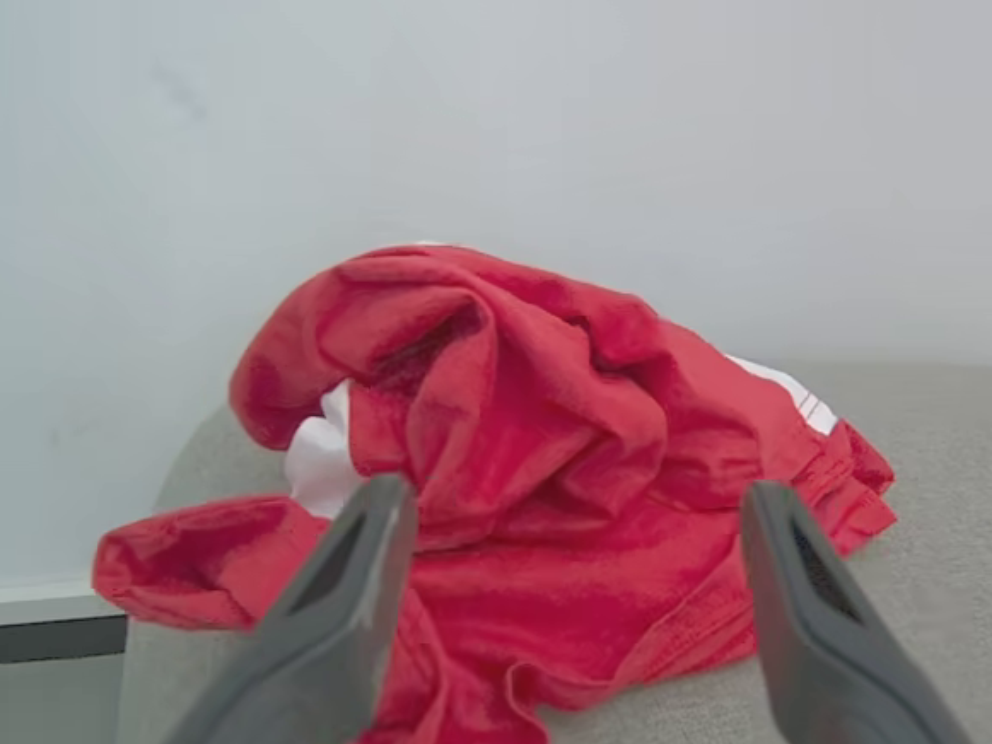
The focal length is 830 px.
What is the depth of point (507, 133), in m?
0.524
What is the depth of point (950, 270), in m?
0.700
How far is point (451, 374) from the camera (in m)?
0.216
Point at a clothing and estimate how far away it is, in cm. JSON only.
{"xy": [487, 377], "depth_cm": 21.9}
